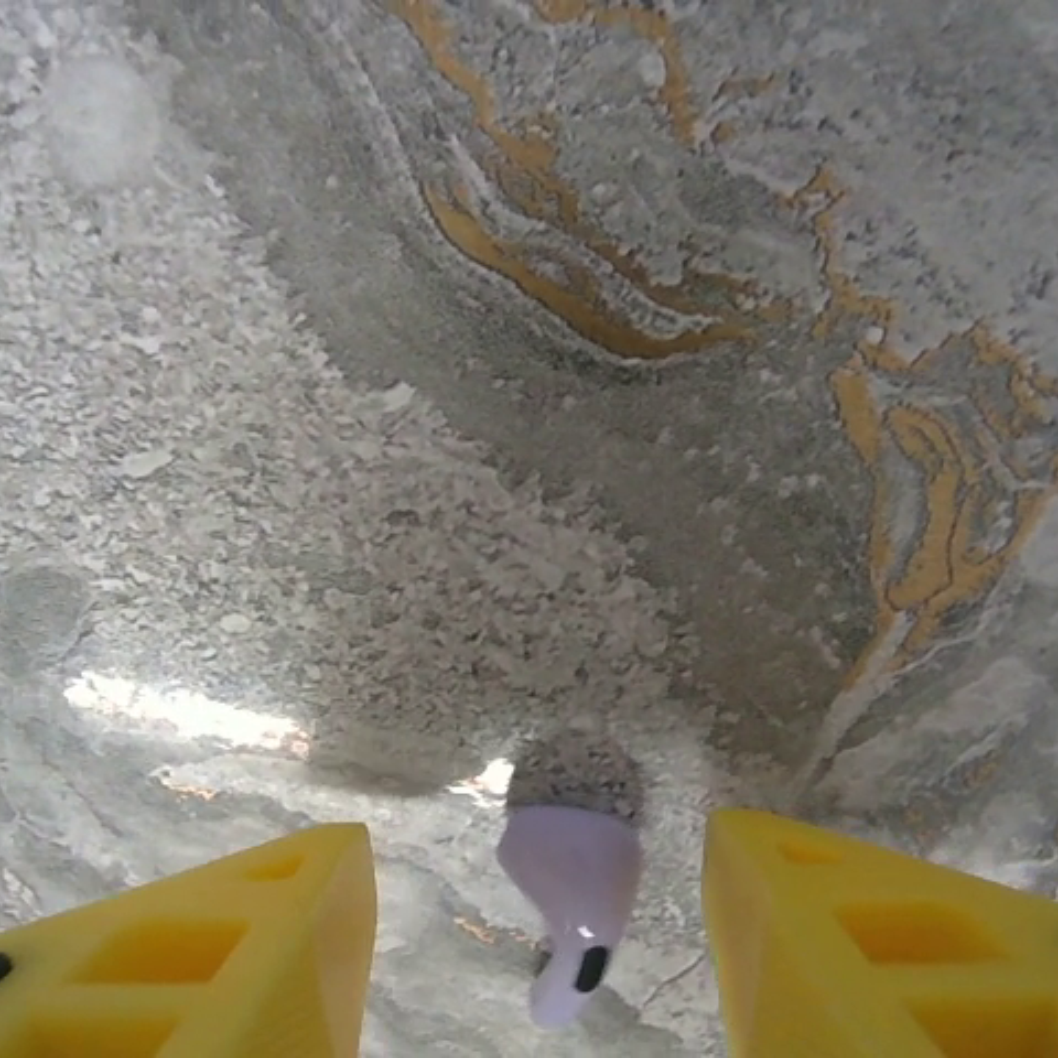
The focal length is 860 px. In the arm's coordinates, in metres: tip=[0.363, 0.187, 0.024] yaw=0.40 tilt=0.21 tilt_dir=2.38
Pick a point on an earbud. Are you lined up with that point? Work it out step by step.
Earbud: at (563, 865)
Spot straight below the gripper: (542, 817)
Offset right in the picture ≈ 0.003 m
Offset up in the picture ≈ -0.004 m
Picture right, in the arm's axes = (cos(yaw), sin(yaw)) = (cos(0.40), sin(0.40)) = (0.921, 0.389)
Picture up, in the arm's axes = (-sin(yaw), cos(yaw)) = (-0.389, 0.921)
Move = offset right × picture right + offset up × picture up = 0.003 × (0.921, 0.389) + (-0.004) × (-0.389, 0.921) = (0.004, -0.003) m
Goal = tip + move = (0.363, 0.187) + (0.004, -0.003) = (0.367, 0.184) m
Distance to move = √(0.004² + (-0.003)²) = 0.005 m
Lined up (within 0.02 m)? 0.005 < 0.02, so yes
